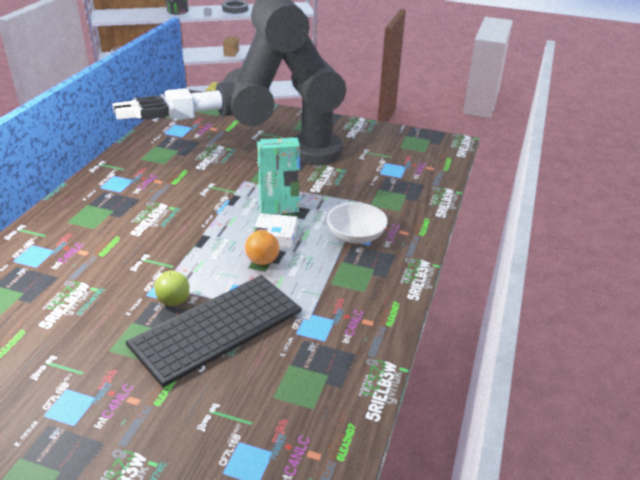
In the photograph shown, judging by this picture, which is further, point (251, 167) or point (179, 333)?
point (251, 167)

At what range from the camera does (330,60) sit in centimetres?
421.4

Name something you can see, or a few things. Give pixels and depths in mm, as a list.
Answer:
- bowl (356, 222): 1503 mm
- keyboard (211, 329): 1192 mm

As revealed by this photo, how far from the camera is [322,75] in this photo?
62.63 inches

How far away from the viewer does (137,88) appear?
1.852 metres

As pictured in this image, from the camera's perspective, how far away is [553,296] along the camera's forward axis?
237.3 centimetres

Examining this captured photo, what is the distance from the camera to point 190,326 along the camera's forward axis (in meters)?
1.198

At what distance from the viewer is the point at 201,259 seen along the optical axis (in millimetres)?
1387

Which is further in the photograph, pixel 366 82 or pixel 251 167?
pixel 366 82

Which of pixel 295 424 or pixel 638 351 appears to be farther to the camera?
pixel 638 351

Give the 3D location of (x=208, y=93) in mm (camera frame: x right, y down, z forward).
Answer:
(-270, -355, 1588)

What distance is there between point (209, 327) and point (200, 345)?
0.154 feet

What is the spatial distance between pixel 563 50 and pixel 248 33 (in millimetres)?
2171

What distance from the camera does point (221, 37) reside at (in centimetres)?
451.4

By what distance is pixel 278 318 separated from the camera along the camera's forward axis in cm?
122.5

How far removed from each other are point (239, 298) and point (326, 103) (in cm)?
61.3

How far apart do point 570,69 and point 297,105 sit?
1843 mm

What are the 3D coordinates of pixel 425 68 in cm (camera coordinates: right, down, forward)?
(66.6, -108.3, 414.4)
